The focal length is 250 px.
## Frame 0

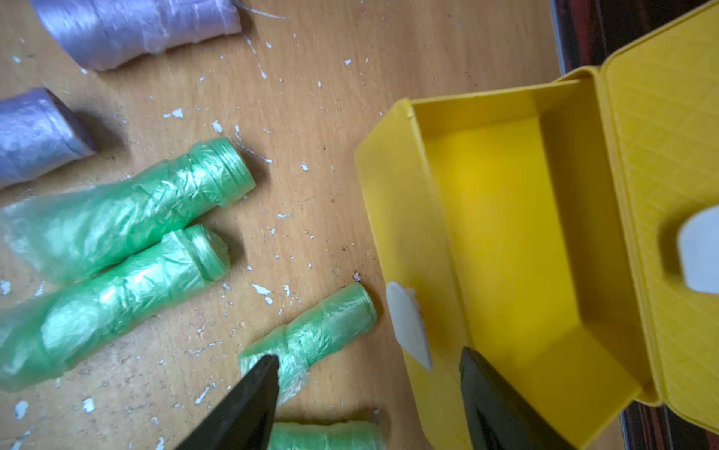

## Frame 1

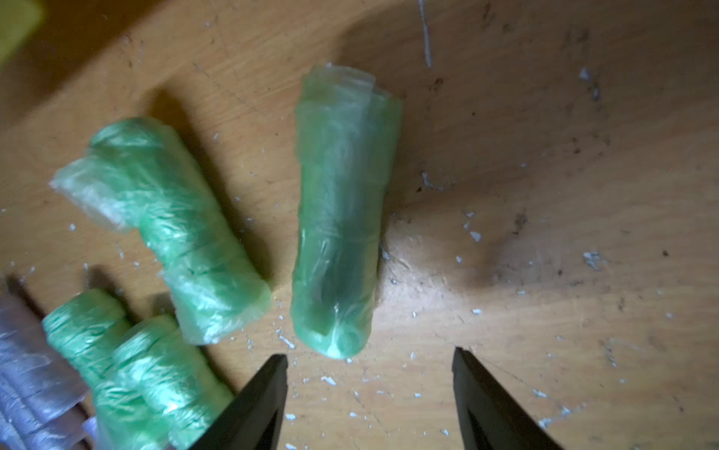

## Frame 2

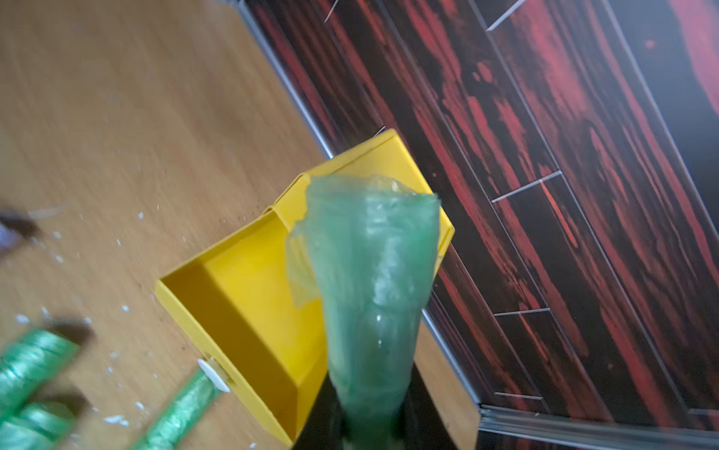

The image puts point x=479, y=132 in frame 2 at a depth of 43.0 cm.
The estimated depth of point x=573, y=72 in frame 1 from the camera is 9.1 cm.
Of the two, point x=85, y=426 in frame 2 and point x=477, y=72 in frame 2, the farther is point x=477, y=72 in frame 2.
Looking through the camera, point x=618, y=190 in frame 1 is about 9.7 cm away.
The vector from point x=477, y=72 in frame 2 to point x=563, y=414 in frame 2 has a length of 70.1 cm.
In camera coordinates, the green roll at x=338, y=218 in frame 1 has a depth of 9.2 cm.
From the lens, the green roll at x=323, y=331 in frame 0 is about 18.5 cm away.
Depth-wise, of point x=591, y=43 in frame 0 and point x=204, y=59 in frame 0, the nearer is point x=204, y=59 in frame 0.
